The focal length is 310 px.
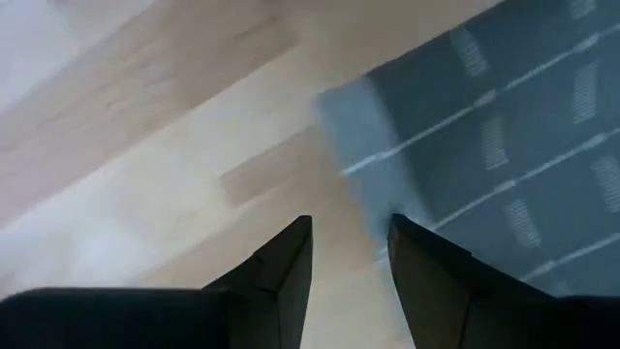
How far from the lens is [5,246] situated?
0.480 ft

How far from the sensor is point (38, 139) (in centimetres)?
13.8

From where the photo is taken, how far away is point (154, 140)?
0.431 feet

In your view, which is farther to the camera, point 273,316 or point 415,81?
point 415,81

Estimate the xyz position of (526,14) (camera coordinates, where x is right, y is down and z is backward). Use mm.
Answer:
(75, -57, -109)

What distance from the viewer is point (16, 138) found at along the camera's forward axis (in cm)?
13.9

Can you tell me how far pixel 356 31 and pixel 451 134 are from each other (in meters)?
0.053

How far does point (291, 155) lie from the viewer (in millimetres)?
125

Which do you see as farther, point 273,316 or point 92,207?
point 92,207

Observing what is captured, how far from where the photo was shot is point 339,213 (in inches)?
4.95

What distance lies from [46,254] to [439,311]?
17.0cm

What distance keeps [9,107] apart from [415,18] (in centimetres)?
17.6

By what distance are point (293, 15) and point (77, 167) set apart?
0.374 feet

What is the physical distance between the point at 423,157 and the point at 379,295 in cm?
5.8

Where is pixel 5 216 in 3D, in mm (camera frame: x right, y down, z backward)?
(-143, 18, -144)

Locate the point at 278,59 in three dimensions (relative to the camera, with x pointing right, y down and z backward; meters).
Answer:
(-0.013, -0.046, -0.122)

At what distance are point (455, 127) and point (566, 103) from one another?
3.9 cm

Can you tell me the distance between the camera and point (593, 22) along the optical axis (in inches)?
4.20

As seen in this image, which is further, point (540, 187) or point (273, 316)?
point (540, 187)

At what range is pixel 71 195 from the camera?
0.139 meters

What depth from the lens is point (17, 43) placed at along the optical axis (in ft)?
0.440
